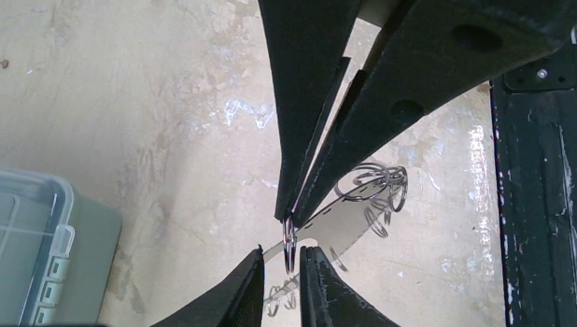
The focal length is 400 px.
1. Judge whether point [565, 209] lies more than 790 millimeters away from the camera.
no
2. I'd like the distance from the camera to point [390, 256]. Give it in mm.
393
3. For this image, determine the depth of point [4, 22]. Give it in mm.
566
